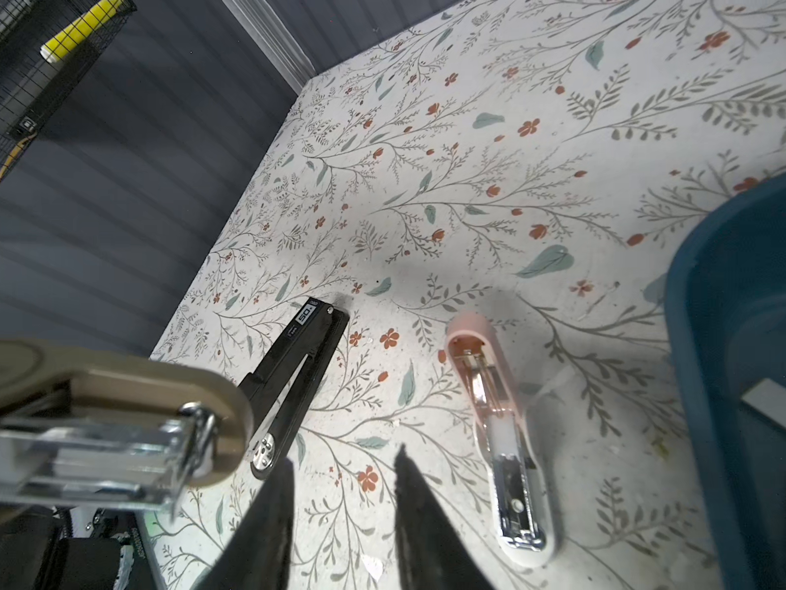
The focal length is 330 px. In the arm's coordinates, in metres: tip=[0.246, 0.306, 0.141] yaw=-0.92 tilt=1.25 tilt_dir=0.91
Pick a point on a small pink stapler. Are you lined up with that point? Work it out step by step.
Small pink stapler: at (524, 529)
Where the gripper would land, going straight down: (490, 522)
Gap right in the picture ~ 0.019 m
Gap up in the picture ~ -0.005 m
Picture right, in the arm's axes = (cos(yaw), sin(yaw)) = (cos(-0.92), sin(-0.92)) = (0.606, -0.796)
Picture up, in the arm's axes = (-sin(yaw), cos(yaw)) = (0.796, 0.606)
Move = gap right * picture right + gap up * picture up = 0.019 * (0.606, -0.796) + (-0.005) * (0.796, 0.606) = (0.008, -0.018) m
New position = tip + move = (0.246, 0.306) + (0.008, -0.018) = (0.254, 0.288) m
Distance to move = sqrt(0.008**2 + (-0.018)**2) = 0.01970 m
Lined up (within 0.02 m)? 0.01970 < 0.02, so yes
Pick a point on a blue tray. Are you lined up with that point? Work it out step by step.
Blue tray: at (733, 347)
Where the gripper would land, going straight down: (490, 522)
Gap right in the picture ~ 0.123 m
Gap up in the picture ~ 0.050 m
Picture right, in the arm's axes = (cos(yaw), sin(yaw)) = (cos(-0.92), sin(-0.92)) = (0.606, -0.796)
Picture up, in the arm's axes = (-sin(yaw), cos(yaw)) = (0.796, 0.606)
Move = gap right * picture right + gap up * picture up = 0.123 * (0.606, -0.796) + 0.050 * (0.796, 0.606) = (0.114, -0.068) m
New position = tip + move = (0.246, 0.306) + (0.114, -0.068) = (0.360, 0.238) m
Distance to move = sqrt(0.114**2 + (-0.068)**2) = 0.133 m
Lined up (within 0.02 m)? 0.133 >= 0.02, so no
